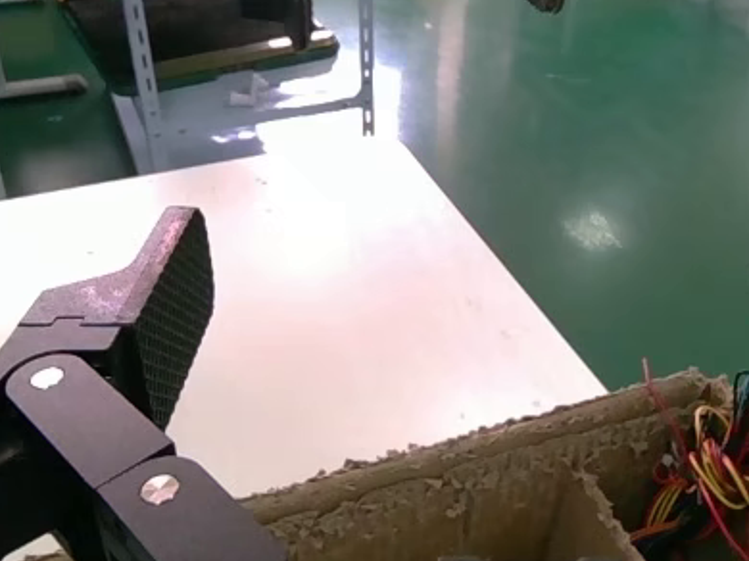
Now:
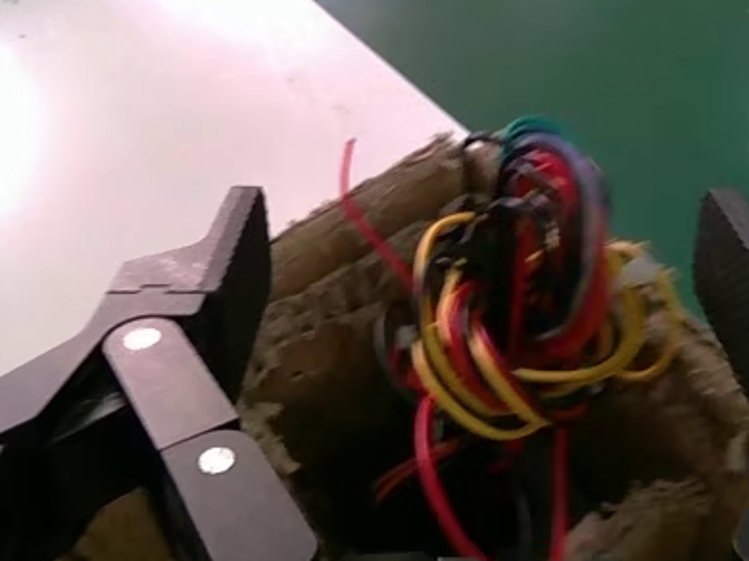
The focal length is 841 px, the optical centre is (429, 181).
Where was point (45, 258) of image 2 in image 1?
[275, 377]
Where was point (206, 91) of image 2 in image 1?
[406, 291]
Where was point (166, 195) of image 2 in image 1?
[371, 357]
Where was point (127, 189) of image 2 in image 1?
[342, 345]
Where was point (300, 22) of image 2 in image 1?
[481, 260]
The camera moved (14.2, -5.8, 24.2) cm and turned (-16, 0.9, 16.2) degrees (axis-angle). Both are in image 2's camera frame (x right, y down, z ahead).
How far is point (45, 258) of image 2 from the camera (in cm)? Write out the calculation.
Match in image 1: (275, 377)
Lens distortion: small
With the camera's turn undone = (275, 377) rotated by (16, -0.9, -16.2) degrees = (293, 178)
Shift in x = 293 - 45 = 248 px
Pixels from centre = 293 - 429 = -136 px
Depth = (focal length * move right - pixels from centre * move ahead) / shift = (841 * 14.2 - (-136) * 24.2) / 248 = (11942.2 - (-3291.2)) / 248 = 15233.4 / 248 = 61.4 cm
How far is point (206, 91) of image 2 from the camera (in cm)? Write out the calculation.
Match in image 1: (406, 291)
Lens distortion: small
With the camera's turn undone = (406, 291) rotated by (16, -0.9, -16.2) degrees = (391, 62)
Shift in x = 391 - 206 = 185 px
Pixels from centre = 391 - 429 = -38 px
Depth = (focal length * move right - pixels from centre * move ahead) / shift = (841 * 14.2 - (-38) * 24.2) / 185 = (11942.2 - (-919.6)) / 185 = 12861.8 / 185 = 69.5 cm
